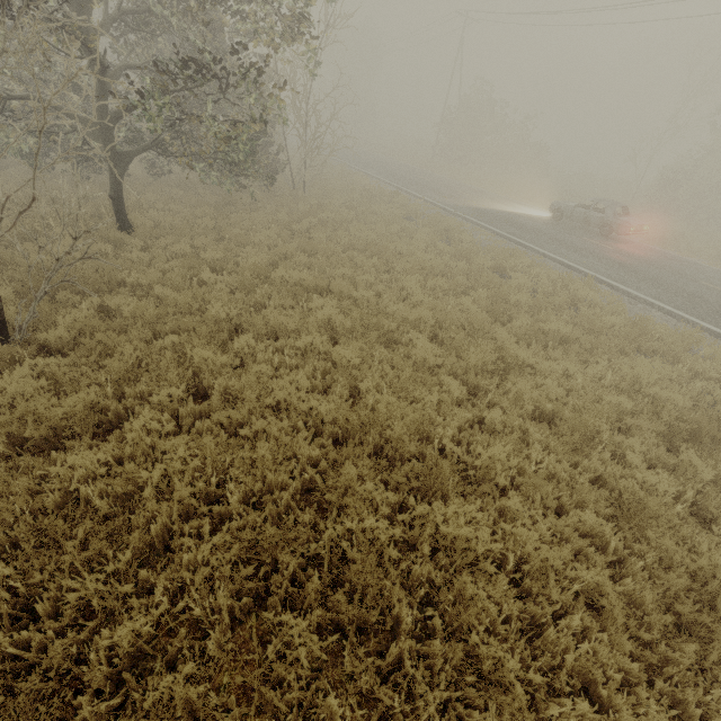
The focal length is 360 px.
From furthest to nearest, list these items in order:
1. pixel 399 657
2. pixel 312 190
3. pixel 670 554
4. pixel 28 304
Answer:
pixel 312 190, pixel 28 304, pixel 670 554, pixel 399 657

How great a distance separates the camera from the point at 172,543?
11.9 feet

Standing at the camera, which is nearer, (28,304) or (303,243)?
(28,304)

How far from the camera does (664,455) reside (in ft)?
18.4

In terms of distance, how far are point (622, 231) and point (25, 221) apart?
21.7m

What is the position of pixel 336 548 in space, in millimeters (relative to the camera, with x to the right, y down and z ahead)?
(-273, 2118, 4070)

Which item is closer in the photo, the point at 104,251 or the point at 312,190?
the point at 104,251

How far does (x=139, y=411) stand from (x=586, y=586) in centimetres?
574

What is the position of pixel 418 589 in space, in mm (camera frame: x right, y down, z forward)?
(582, 2302, 3619)

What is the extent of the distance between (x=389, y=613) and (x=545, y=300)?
8.18 metres

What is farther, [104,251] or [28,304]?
[104,251]

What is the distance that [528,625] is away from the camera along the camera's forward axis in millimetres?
3645

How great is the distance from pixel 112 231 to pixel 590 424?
38.8ft

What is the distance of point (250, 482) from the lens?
431cm

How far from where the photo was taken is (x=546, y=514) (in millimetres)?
4547

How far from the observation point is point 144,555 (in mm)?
3523

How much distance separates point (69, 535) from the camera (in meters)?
3.43

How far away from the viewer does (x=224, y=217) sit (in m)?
12.5

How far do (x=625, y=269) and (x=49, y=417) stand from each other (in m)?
16.4

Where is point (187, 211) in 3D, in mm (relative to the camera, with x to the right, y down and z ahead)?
(-6352, -5483, 13242)

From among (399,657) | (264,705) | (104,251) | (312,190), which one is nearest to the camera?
(264,705)

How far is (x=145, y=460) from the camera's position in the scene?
4551 mm
